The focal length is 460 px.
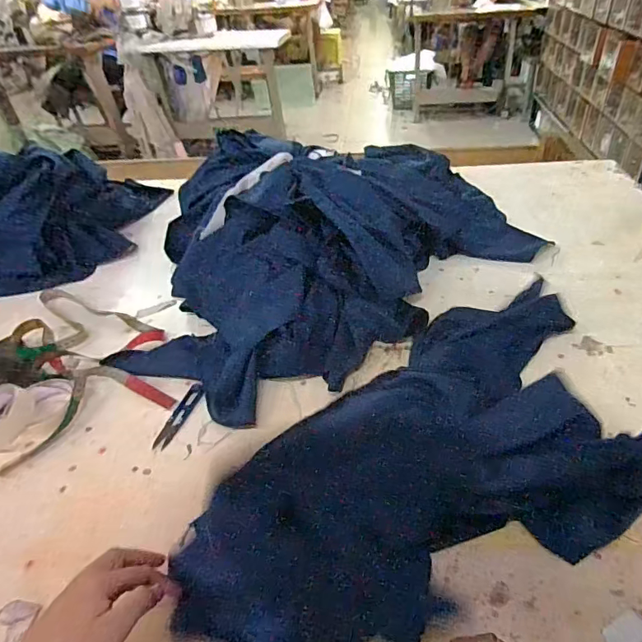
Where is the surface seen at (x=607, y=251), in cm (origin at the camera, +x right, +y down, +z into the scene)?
(54.0, -13.0, 80.6)

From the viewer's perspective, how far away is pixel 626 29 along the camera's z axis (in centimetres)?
208.4

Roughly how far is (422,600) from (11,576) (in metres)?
0.41

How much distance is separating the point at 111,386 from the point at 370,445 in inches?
15.50

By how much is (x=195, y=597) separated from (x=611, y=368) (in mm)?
572

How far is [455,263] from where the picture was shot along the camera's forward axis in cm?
83.0

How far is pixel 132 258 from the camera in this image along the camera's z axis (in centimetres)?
103.3

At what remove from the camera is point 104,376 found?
698 mm

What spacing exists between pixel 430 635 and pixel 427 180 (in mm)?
864

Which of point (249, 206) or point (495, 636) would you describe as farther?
point (249, 206)

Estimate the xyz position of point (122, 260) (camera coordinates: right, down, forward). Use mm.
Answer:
(-384, -111, 1023)

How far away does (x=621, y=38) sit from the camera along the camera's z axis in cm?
213.3

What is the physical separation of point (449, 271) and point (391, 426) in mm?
416

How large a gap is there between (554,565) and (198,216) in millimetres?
800

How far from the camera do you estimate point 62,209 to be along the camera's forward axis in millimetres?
988

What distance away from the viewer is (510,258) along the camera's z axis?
0.82 m

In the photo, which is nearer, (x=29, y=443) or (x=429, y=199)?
(x=29, y=443)

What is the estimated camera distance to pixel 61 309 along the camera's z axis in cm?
84.8

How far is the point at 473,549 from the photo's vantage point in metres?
0.41

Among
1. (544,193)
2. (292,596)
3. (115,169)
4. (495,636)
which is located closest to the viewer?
(495,636)

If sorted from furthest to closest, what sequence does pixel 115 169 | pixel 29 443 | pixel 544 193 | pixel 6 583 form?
pixel 115 169 > pixel 544 193 > pixel 29 443 > pixel 6 583

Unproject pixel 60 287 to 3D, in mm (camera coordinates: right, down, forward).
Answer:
(-461, -51, 943)

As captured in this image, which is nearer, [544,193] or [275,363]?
[275,363]
